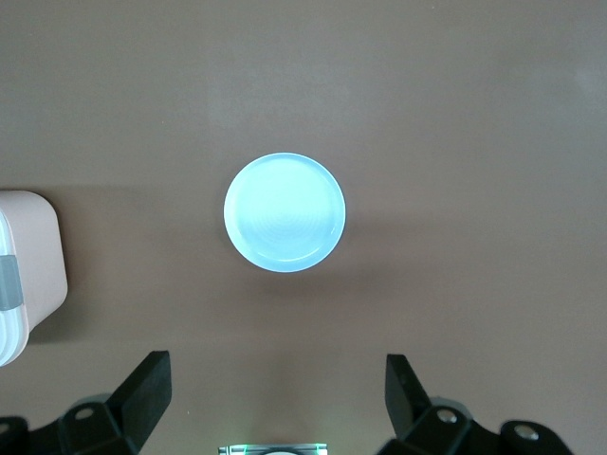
**Tell me the coordinates of the grey clip in the camera's frame of reference, where the axes are x right, y down, z forward, in cm.**
-34.9, 6.5, 42.9

